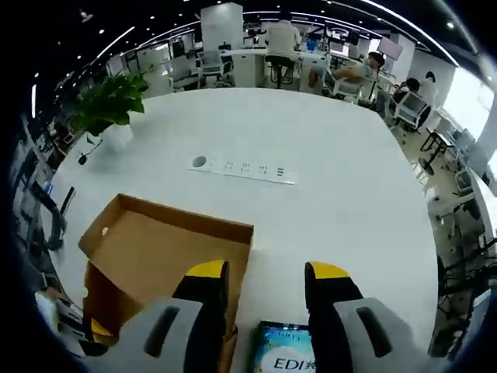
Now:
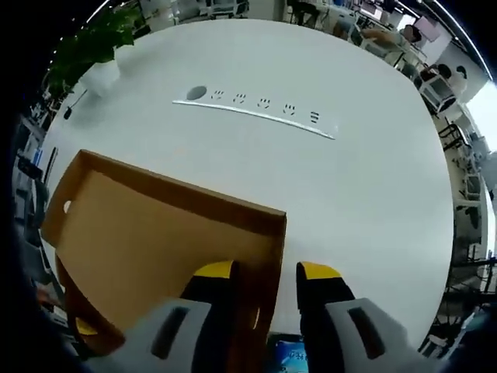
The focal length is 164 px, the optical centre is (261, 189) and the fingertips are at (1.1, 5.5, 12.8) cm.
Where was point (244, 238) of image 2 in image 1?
[234, 246]
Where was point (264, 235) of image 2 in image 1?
[245, 244]
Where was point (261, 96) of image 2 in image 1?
[243, 162]
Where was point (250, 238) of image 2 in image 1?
[239, 247]
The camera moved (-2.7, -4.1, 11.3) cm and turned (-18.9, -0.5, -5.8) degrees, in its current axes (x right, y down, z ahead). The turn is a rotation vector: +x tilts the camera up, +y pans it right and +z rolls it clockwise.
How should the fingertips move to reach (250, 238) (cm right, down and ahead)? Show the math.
Same point in image 1: (239, 247)
Lens distortion: too large to triangulate
Depth ≈ 14.0 cm
Right of the camera = (x - centre x) * depth / focal length = (250 - 261) * 14.0 / 164 = -0.9 cm
Down from the camera = (y - centre y) * depth / focal length = (238 - 189) * 14.0 / 164 = 4.2 cm
From the fingertips = (right, down, depth) - fingertips = (-0.9, 4.2, 14.0) - (1.1, 5.5, 12.8) = (-2.0, -1.3, 1.2) cm
Between the fingers? maybe
